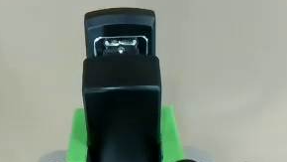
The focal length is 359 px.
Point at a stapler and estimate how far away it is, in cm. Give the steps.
Pixel: (120, 112)
Edges: (86, 122), (160, 120)
Span in pixels = sqrt((160 - 86)^2 + (122 - 120)^2) = 74 px
Physical span ≈ 2.4 cm
Distance = focal length * physical span / span in pixels = 359 * 2.4 / 74 = 11.6 cm
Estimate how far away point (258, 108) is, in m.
0.358
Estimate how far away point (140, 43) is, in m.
0.132
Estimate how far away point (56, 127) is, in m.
0.365
